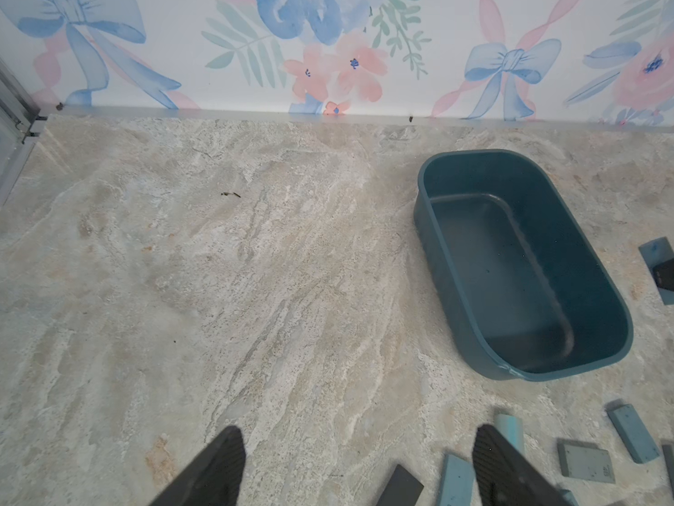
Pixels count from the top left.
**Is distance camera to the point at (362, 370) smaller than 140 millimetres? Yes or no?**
no

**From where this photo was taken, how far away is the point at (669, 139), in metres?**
0.509 metres

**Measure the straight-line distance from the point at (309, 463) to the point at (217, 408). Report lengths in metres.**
0.090 metres

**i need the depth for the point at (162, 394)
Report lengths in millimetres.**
275 millimetres

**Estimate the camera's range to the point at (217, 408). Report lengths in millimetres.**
271 millimetres

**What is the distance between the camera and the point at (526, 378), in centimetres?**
23.1 centimetres

